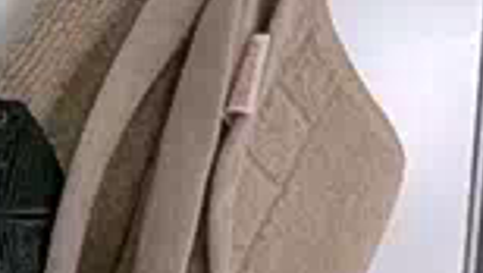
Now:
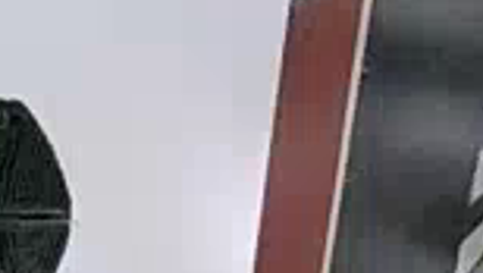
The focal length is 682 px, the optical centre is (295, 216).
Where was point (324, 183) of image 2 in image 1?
hidden
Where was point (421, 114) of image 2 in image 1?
out of view
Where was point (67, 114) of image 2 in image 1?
out of view
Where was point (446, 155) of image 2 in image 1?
out of view
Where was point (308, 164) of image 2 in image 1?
hidden
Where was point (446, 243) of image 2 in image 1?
out of view
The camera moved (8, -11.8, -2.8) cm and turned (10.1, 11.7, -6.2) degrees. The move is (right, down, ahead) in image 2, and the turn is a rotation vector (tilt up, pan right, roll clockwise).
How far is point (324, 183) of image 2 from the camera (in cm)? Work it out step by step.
In image 1: hidden, so can't triangulate
Depth ≈ 309.7 cm
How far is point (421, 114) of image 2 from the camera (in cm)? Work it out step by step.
In image 1: out of view, so can't triangulate
Depth ≈ 427.4 cm
